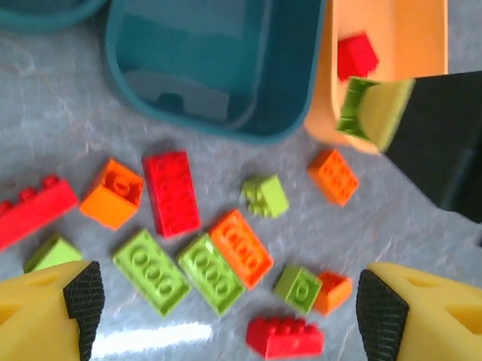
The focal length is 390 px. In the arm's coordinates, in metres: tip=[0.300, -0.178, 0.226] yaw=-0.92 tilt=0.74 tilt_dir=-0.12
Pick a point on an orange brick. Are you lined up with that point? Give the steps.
Orange brick: at (112, 200)
Going straight down, the gripper lands at: (78, 203)
Gap right in the picture ~ 0.021 m
Gap up in the picture ~ 0.001 m
Picture right, in the arm's axes = (cos(yaw), sin(yaw)) = (cos(-0.92), sin(-0.92)) = (0.606, -0.796)
Picture up, in the arm's axes = (-sin(yaw), cos(yaw)) = (0.796, 0.606)
Move = gap right * picture right + gap up * picture up = 0.021 * (0.606, -0.796) + 0.001 * (0.796, 0.606) = (0.014, -0.016) m
New position = tip + move = (0.300, -0.178) + (0.014, -0.016) = (0.314, -0.194) m
Length of the move = sqrt(0.014**2 + (-0.016)**2) = 0.021 m
Lined up (within 0.02 m)? 0.021 >= 0.02, so no
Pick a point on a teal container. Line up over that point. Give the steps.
Teal container: at (213, 39)
Going straight down, the gripper lands at: (78, 203)
Gap right in the picture ~ 0.115 m
Gap up in the picture ~ 0.133 m
Picture right, in the arm's axes = (cos(yaw), sin(yaw)) = (cos(-0.92), sin(-0.92)) = (0.606, -0.796)
Picture up, in the arm's axes = (-sin(yaw), cos(yaw)) = (0.796, 0.606)
Move = gap right * picture right + gap up * picture up = 0.115 * (0.606, -0.796) + 0.133 * (0.796, 0.606) = (0.176, -0.011) m
New position = tip + move = (0.300, -0.178) + (0.176, -0.011) = (0.476, -0.189) m
Length of the move = sqrt(0.176**2 + (-0.011)**2) = 0.176 m
Already lined up (within 0.02 m)? 0.176 >= 0.02, so no
